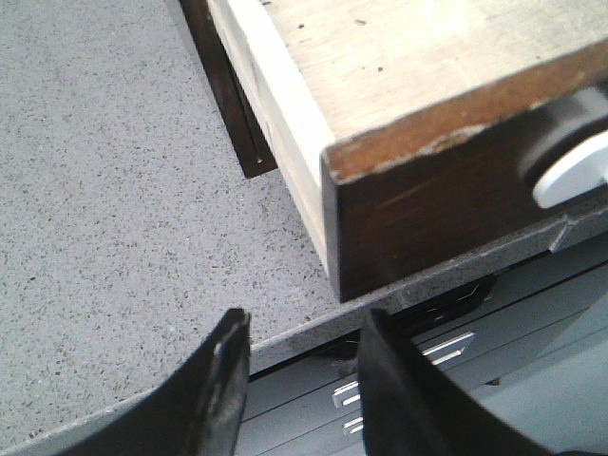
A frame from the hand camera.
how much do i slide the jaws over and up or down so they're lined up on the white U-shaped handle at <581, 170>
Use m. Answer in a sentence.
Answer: That's 0.066 m right and 0.041 m up.
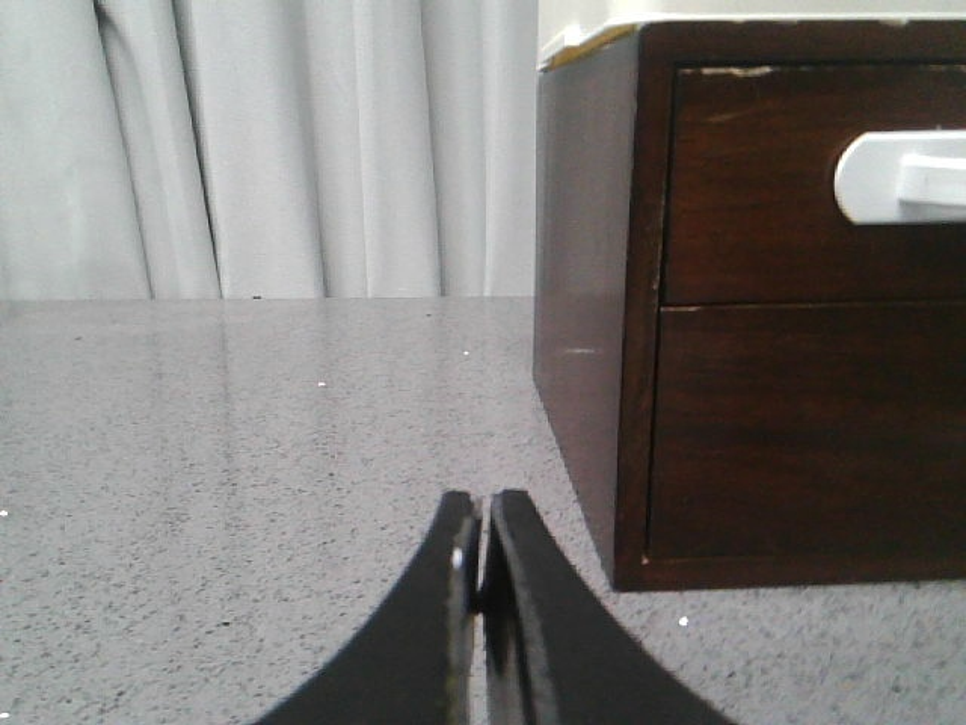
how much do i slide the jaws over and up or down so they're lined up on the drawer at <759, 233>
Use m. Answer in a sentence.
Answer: That's 0.099 m right and 0.013 m up.
